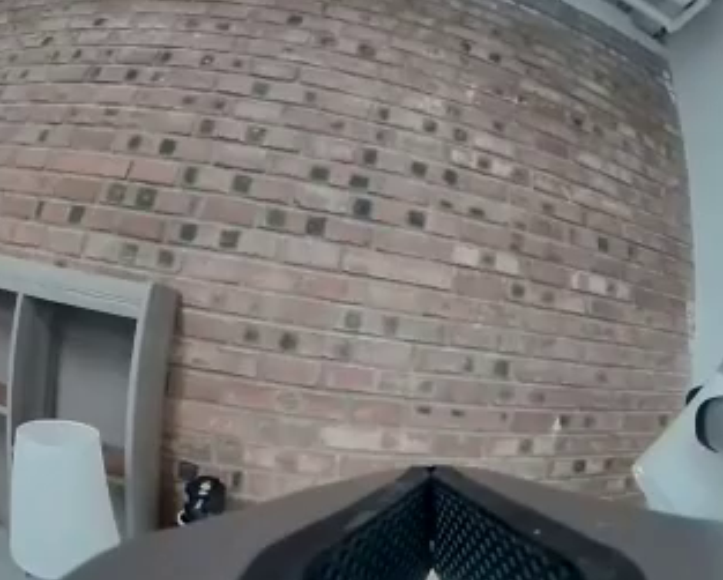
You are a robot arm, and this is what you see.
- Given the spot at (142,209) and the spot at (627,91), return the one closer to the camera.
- The spot at (142,209)
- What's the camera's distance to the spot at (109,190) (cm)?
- 67.6 cm
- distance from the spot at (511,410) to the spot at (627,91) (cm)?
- 110.9 cm
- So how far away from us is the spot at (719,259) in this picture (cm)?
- 72.9 cm
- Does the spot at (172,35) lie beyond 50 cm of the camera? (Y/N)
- Y
